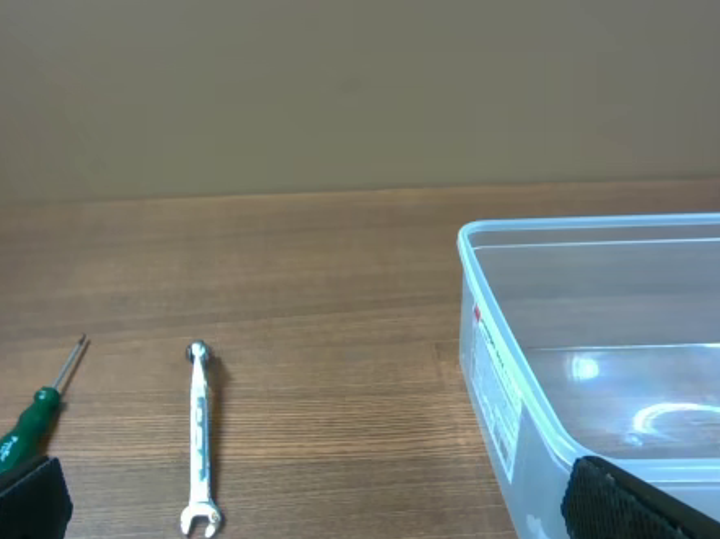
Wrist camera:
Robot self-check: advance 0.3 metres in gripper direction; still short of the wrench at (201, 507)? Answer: No.
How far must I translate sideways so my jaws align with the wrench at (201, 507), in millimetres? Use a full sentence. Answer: Measured left/right from the fingertips, the wrench at (201, 507) sits 61 millimetres to the left.
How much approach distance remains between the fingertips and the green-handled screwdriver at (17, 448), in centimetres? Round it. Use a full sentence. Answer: Projected onto the approach axis, the distance from the fingertips to the green-handled screwdriver at (17, 448) comes to 16 centimetres.
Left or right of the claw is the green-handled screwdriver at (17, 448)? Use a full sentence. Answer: To grasp the green-handled screwdriver at (17, 448), the jaws have to slide left.
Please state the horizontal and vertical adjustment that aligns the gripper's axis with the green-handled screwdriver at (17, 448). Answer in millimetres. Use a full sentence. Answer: The alignment correction needed for the green-handled screwdriver at (17, 448) in the gripper's frame is 171 millimetres to the left and 136 millimetres down.
